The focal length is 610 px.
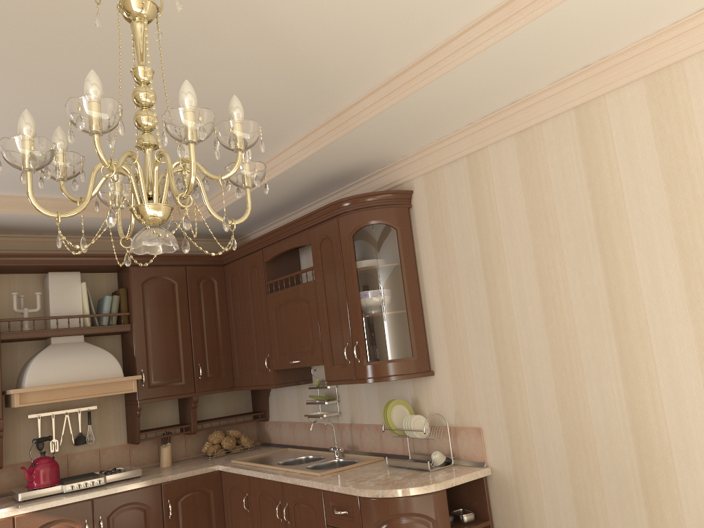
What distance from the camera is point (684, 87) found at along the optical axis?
7.35 feet

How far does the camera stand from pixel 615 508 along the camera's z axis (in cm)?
246

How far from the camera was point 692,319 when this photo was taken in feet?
7.28

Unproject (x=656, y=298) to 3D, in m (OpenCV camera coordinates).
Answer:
(1.16, 0.13, 2.32)

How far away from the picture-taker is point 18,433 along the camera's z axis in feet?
12.8

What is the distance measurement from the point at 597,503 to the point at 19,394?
3.16 meters

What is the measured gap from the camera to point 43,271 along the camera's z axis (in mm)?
4089

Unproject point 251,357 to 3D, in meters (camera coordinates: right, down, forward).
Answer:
(-0.70, 0.66, 4.29)

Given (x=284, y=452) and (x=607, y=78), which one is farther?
(x=284, y=452)

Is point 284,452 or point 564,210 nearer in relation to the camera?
point 564,210

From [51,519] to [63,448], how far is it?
0.71m

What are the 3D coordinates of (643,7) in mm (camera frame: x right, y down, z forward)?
(997, -878, 2084)

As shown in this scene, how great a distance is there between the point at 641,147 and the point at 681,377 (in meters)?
0.88

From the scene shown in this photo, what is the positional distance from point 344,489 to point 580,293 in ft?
4.68

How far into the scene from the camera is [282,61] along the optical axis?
237cm

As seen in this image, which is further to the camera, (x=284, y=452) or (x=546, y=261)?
(x=284, y=452)

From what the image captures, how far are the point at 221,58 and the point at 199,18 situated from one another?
278 mm

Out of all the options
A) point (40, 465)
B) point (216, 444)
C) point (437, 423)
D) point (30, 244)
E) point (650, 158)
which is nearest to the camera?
point (650, 158)

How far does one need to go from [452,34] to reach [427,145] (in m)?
0.96

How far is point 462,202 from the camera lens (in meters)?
3.11

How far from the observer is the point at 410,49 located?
239 cm

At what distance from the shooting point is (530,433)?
279 cm

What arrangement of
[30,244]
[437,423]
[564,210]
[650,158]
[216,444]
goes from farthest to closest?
[216,444], [30,244], [437,423], [564,210], [650,158]
